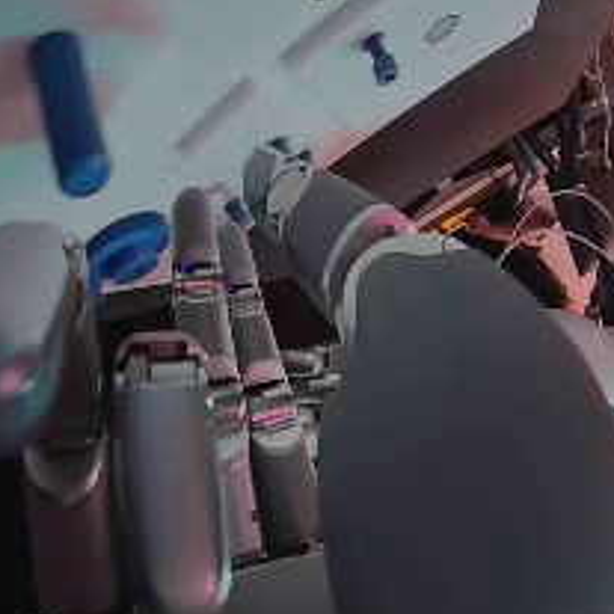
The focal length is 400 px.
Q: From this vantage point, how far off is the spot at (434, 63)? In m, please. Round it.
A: 0.25
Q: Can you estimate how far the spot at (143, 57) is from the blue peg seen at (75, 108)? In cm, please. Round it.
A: 5
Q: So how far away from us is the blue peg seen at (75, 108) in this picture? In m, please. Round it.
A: 0.09
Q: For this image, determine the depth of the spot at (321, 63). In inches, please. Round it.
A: 8
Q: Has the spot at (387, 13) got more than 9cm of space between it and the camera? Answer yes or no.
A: Yes
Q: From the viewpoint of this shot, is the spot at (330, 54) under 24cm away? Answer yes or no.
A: Yes
